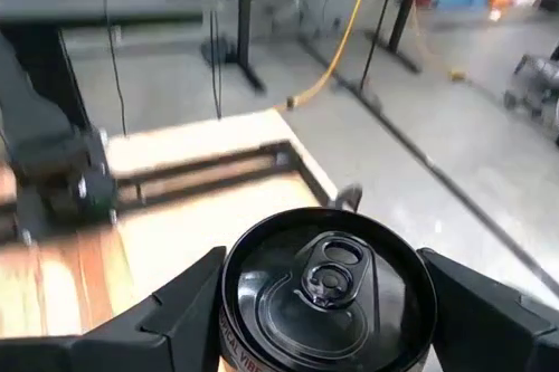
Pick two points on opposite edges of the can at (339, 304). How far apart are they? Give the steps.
Physical size ≈ 5.3 cm
Edges: (223, 304), (436, 304)
Apparent size = 436 − 223 = 213 px
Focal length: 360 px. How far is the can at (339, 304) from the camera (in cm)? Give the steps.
Depth = focal length × physical size ÷ apparent size = 360 × 5.3 ÷ 213 = 9.0 cm
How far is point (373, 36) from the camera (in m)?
3.370
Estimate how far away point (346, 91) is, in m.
2.648
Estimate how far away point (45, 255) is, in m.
0.485
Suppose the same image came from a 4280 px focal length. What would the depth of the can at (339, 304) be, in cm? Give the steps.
Depth = focal length × physical size ÷ apparent size = 4280 × 5.3 ÷ 213 = 106.5 cm
